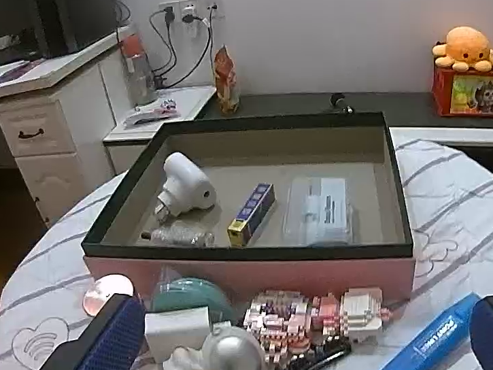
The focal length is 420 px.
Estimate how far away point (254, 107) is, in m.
1.441
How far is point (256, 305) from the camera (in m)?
0.311
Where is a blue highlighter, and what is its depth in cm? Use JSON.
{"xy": [438, 340], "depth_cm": 27.5}
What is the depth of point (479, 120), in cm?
124.3
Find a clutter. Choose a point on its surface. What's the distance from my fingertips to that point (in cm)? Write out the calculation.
Where the fingertips would meet: pixel (307, 300), depth ≈ 12.9 cm
Clutter: pixel (185, 189), depth ≈ 41.6 cm
Forward = object depth - fingertip depth = 41.6 - 12.9 = 28.7 cm
Right of the fingertips ≈ -12.2 cm
Down from the fingertips ≈ -3.2 cm
Total distance = √(forward² + right² + down²) = √(28.7² + (-12.2)² + (-3.2)²) = 31.3 cm
